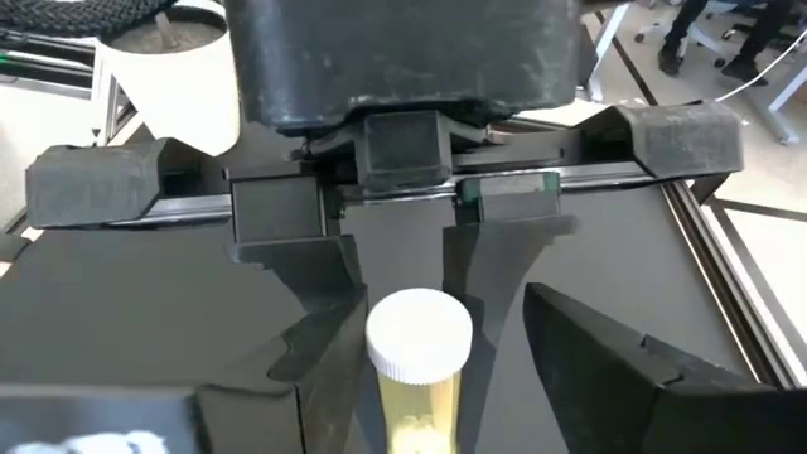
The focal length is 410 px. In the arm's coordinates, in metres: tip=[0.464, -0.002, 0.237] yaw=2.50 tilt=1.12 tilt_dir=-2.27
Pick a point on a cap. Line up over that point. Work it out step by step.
Cap: pixel (419, 331)
Where the gripper would land: (444, 298)
Offset right in the picture ≈ -0.007 m
Offset up in the picture ≈ -0.010 m
Picture right, in the arm's axes = (cos(yaw), sin(yaw)) = (cos(2.50), sin(2.50)) = (-0.801, 0.598)
Picture up, in the arm's axes = (-sin(yaw), cos(yaw)) = (-0.598, -0.801)
Move = offset right * picture right + offset up * picture up = -0.007 * (-0.801, 0.598) + (-0.010) * (-0.598, -0.801) = (0.012, 0.004) m
New position = tip + move = (0.464, -0.002) + (0.012, 0.004) = (0.476, 0.002) m
Distance to move = sqrt(0.012^2 + 0.004^2) = 0.013 m
Lined up already (within 0.02 m)? 0.013 < 0.02, so yes
